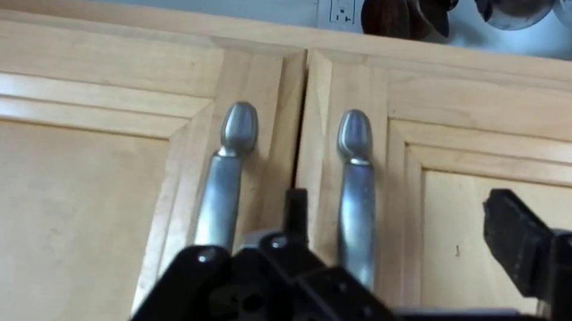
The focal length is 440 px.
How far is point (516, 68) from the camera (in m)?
0.236
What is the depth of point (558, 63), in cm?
24.3
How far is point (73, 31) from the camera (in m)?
0.204
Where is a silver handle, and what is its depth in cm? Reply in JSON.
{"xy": [356, 141], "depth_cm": 19.5}
